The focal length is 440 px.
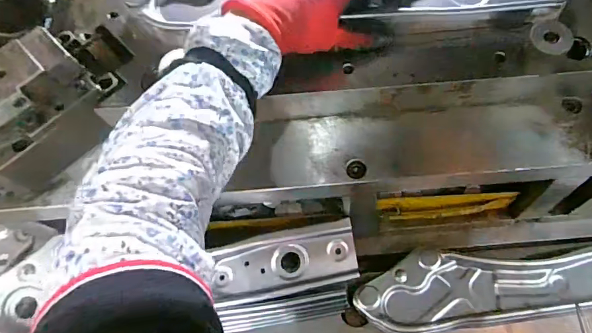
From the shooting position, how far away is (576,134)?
0.428 meters

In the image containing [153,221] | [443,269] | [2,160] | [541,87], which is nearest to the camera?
[153,221]

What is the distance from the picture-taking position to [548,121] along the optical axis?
1.422 feet

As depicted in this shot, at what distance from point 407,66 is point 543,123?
0.533 ft

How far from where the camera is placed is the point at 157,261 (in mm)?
267

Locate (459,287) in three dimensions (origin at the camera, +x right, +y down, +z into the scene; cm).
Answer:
(22.7, 16.9, 57.9)

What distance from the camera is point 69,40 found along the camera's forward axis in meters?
0.520

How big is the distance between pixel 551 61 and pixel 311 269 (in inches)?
14.27

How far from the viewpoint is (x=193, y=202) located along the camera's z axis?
0.302 metres

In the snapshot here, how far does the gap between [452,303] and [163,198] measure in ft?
1.397

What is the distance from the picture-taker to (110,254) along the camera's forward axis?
0.260 metres

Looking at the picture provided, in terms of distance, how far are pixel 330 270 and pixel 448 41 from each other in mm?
303

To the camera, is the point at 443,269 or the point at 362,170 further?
the point at 443,269

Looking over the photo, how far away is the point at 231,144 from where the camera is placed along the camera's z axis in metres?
0.345

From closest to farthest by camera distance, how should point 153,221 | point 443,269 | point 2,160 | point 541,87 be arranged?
1. point 153,221
2. point 541,87
3. point 2,160
4. point 443,269

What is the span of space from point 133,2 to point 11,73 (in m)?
0.133

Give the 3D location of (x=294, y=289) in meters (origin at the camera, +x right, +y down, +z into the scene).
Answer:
(0.000, 0.154, 0.553)

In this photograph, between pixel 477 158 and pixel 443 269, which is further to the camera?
pixel 443 269

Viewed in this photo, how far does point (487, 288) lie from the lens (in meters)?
0.568

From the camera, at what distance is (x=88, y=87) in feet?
1.566

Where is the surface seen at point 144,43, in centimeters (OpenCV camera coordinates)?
(-15.9, -13.3, 50.5)

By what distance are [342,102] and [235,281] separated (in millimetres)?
258
